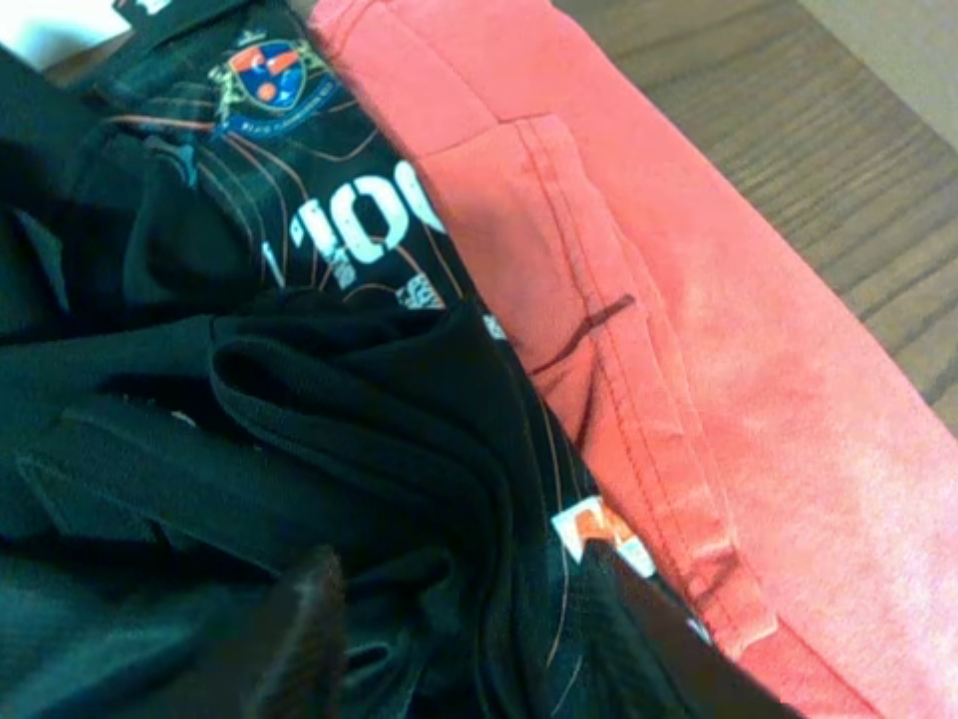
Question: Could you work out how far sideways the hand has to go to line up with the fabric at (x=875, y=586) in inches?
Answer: Probably 4.9 in right.

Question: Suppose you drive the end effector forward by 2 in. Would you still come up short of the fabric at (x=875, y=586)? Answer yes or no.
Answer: yes

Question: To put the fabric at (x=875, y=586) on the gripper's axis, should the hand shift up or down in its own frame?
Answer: It's down.

